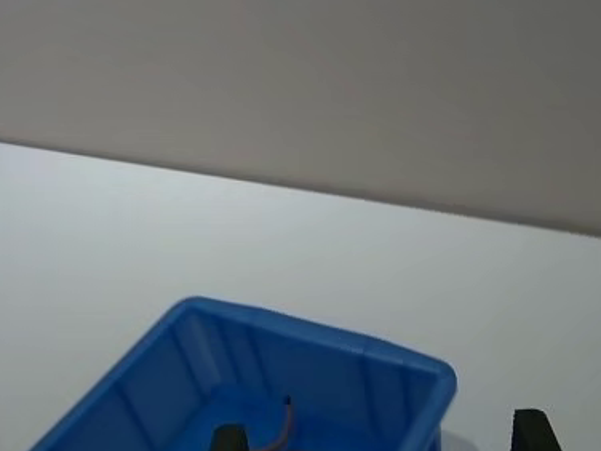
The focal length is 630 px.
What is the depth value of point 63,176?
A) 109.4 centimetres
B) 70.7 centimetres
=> B)
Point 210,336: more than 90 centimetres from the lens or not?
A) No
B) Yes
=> A)
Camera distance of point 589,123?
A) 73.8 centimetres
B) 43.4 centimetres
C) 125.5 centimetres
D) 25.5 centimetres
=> B)
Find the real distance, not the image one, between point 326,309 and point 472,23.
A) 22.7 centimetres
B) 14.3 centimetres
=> A)
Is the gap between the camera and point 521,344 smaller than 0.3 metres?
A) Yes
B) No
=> B)
